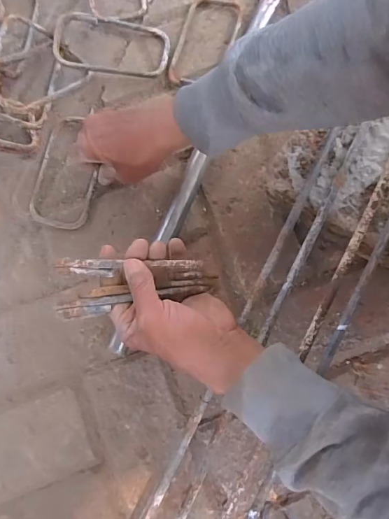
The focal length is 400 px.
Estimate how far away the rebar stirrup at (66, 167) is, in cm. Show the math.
Endpoints: (81, 117), (51, 226)
Physical size ~ 14.6 cm
Size in pixels = sqrt((81 - 51)**2 + (226 - 117)**2) = 113 px
Depth = focal length * physical size / size in pixels = 400 * 14.6 / 113 = 51.7 cm
